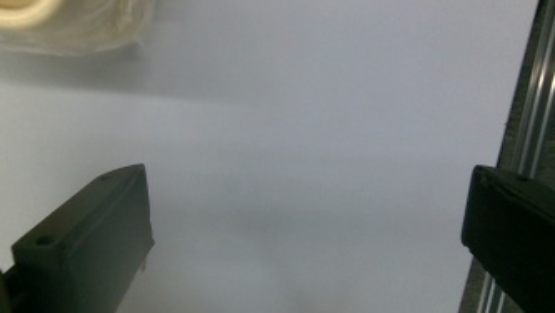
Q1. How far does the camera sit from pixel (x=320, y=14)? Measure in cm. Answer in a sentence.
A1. Seen from the camera, pixel (x=320, y=14) lies at a depth of 31.2 centimeters.

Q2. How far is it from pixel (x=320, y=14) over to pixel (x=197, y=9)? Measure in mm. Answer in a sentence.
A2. Taking depth into account, pixel (x=320, y=14) and pixel (x=197, y=9) are 105 millimeters apart.

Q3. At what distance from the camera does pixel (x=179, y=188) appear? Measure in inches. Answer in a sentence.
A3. Pixel (x=179, y=188) lies at roughly 12.9 inches from the camera.

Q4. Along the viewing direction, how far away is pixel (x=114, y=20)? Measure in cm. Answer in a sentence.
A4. The distance between the lens and pixel (x=114, y=20) is 21.8 centimeters.

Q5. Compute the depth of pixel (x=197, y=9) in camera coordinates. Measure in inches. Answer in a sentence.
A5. From the viewpoint of this photo, pixel (x=197, y=9) is 11.9 inches away.

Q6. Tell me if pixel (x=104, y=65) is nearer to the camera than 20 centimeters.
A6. nope

